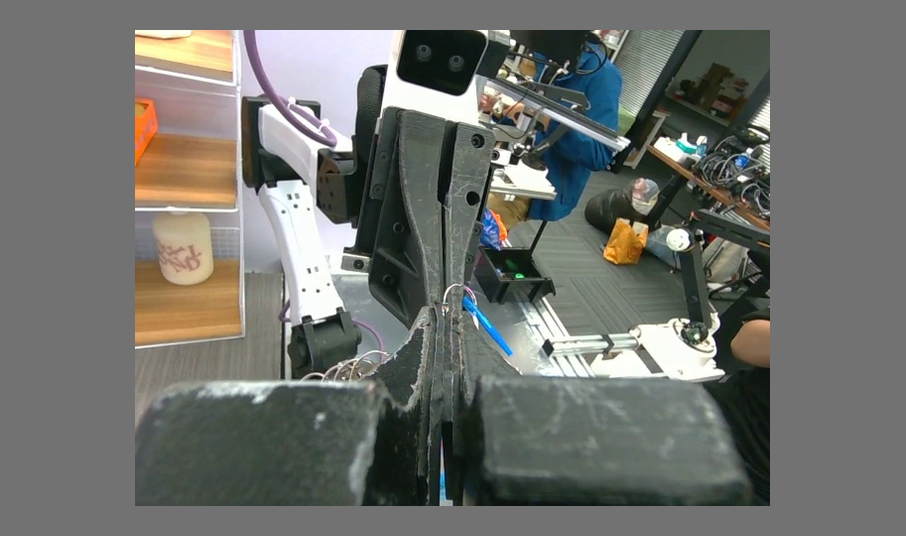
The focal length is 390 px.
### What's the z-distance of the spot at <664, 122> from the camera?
4.58 m

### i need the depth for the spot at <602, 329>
2.34 m

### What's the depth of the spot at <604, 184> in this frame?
4.33 m

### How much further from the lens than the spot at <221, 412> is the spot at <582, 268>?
2.83 m

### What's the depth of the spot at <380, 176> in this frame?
0.21 m

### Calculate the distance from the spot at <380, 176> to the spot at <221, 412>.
0.19 m

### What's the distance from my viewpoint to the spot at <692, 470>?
0.03 m

